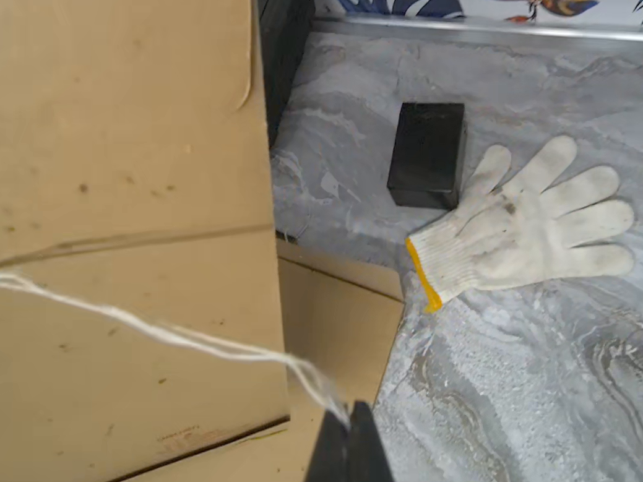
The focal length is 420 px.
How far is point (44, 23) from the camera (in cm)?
10.9
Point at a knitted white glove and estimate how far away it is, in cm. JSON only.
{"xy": [528, 225], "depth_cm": 41.3}
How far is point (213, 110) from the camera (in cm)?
13.6
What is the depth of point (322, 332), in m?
0.434
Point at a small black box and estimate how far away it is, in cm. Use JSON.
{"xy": [426, 151], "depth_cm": 43.7}
